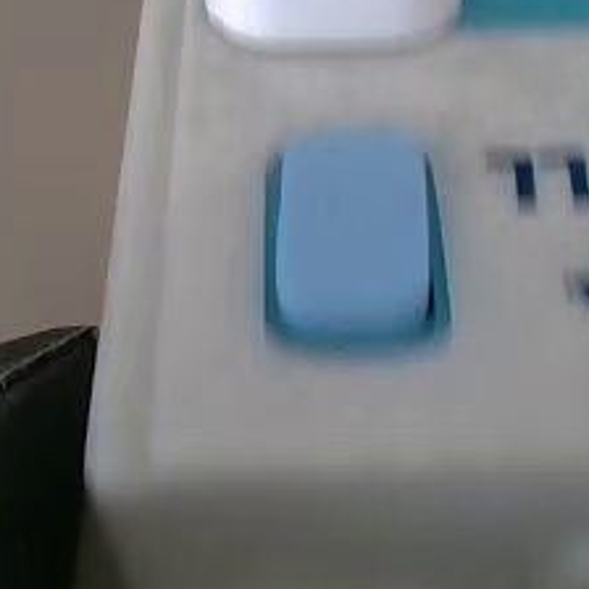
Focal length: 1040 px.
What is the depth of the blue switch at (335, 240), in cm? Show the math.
Real size: about 1.4 cm
Edge pixels: (264, 240), (440, 240)
Size in the image = 440 - 264 = 176 px
Distance from the camera = focal length * real size / size in the image = 1040 * 1.4 / 176 = 8.3 cm
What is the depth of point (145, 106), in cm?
8.8
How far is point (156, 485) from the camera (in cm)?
6.8
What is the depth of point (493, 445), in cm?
7.2
